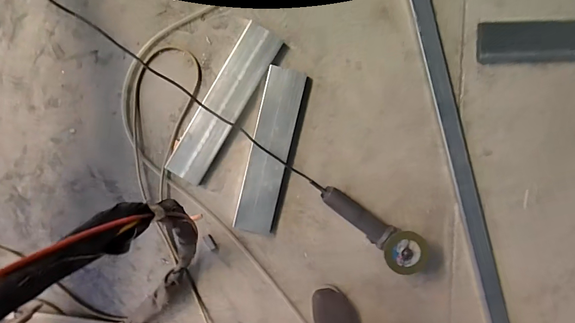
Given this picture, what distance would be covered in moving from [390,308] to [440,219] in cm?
28.1

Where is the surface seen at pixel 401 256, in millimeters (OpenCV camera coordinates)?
(287, 239, 875)

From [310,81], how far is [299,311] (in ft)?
2.07

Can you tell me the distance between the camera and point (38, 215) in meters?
0.94

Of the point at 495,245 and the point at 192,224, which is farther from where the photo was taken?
the point at 495,245

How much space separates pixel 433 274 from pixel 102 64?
105.0 cm

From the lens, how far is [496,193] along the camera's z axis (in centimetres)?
98.0

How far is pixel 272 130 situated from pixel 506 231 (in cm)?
71.7

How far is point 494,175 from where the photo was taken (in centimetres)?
97.6

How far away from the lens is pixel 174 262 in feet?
3.08

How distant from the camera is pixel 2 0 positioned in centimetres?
89.9

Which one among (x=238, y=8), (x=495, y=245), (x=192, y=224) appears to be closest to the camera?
(x=192, y=224)

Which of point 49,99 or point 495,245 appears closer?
point 49,99

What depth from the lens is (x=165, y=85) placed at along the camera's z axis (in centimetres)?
91.7

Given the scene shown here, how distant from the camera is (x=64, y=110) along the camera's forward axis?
91.4 centimetres

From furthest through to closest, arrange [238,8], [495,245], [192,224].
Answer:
[495,245], [238,8], [192,224]

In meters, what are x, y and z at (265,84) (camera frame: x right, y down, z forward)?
(-0.058, -0.204, 0.913)

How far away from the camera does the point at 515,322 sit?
1.01 m

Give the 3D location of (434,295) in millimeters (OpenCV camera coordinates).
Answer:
(407, 372, 965)

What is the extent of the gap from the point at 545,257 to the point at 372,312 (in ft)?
1.76

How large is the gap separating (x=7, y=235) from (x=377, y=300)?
3.342ft

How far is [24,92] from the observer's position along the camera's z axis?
2.997 ft

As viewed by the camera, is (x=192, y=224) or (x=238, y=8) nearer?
(x=192, y=224)
